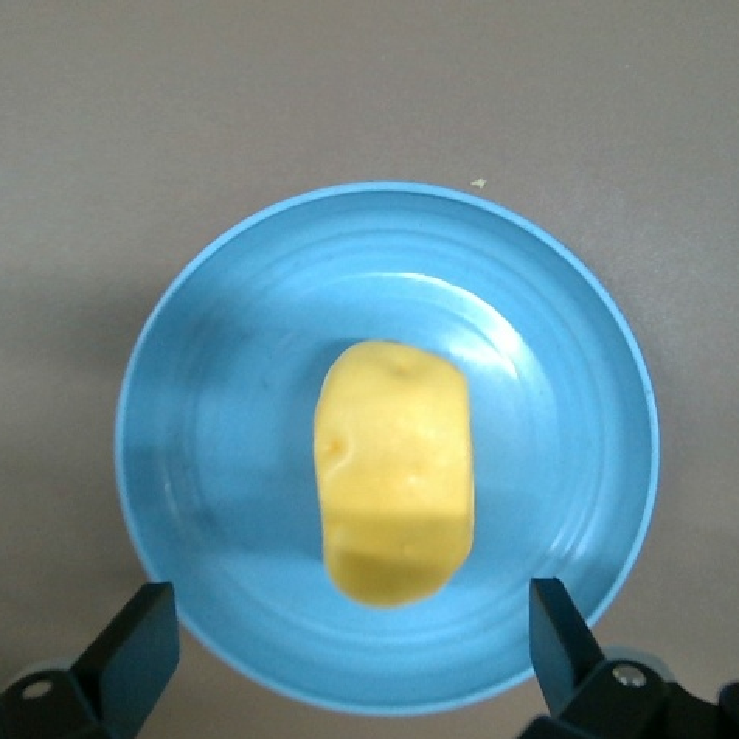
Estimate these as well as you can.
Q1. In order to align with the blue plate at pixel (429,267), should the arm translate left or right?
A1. I'd say right.

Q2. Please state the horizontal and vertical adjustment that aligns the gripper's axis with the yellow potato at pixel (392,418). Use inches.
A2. Move 0.4 inches right and 1.7 inches up.

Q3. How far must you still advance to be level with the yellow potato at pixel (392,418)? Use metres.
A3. Estimated 0.033 metres.

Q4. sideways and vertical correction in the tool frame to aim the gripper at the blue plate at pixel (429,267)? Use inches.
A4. Move 1.0 inches right and 3.6 inches up.

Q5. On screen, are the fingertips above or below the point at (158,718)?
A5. The fingertips appear above the point at (158,718) in the shot.

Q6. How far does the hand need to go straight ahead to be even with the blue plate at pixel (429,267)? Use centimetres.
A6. About 7.3 centimetres along the axis.

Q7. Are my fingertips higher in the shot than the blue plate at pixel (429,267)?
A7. No.

